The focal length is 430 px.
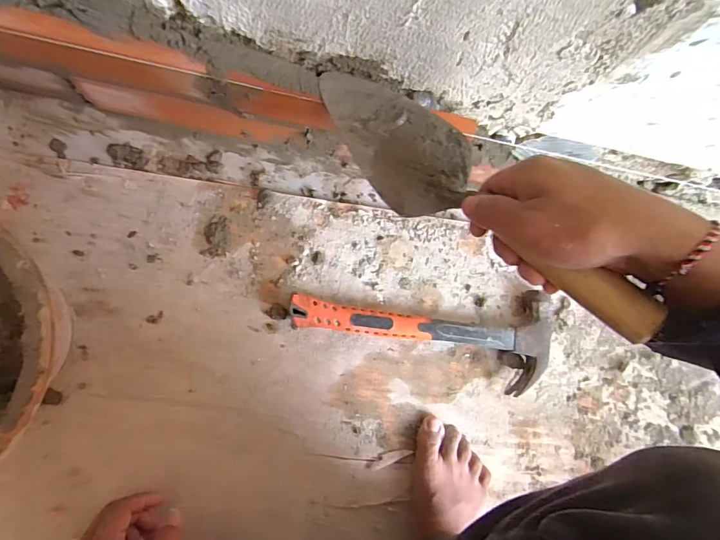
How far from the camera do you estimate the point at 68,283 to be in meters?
0.458

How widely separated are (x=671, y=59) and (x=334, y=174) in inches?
13.12

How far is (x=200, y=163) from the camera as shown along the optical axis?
49.0 centimetres

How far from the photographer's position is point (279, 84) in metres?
0.372

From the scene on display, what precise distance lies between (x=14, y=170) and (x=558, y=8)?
1.703ft

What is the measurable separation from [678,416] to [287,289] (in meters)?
0.534

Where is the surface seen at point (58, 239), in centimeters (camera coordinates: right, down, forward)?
(-32.0, -3.2, 45.4)

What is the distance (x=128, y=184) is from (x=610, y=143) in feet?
1.714

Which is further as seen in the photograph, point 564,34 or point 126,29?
point 126,29

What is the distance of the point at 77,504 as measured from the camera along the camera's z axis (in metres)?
0.451

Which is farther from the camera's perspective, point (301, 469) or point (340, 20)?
point (301, 469)

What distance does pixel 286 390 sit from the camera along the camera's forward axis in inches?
19.22

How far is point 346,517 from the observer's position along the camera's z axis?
0.492 meters

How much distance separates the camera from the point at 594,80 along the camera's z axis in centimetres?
34.7

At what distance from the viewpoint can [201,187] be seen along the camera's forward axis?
0.484m

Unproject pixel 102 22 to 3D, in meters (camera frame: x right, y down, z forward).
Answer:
(-0.207, -0.200, 0.345)

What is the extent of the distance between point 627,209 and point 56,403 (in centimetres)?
53.8

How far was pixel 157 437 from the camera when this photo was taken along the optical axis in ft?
1.527

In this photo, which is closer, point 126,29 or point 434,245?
point 126,29

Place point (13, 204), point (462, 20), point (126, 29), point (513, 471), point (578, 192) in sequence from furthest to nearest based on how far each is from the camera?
point (513, 471) → point (13, 204) → point (126, 29) → point (462, 20) → point (578, 192)

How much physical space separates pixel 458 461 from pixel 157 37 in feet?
1.695

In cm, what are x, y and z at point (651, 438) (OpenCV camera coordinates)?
(37.8, 21.8, 55.5)

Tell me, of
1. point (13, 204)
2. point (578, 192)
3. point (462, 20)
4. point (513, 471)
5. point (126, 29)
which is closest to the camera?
point (578, 192)
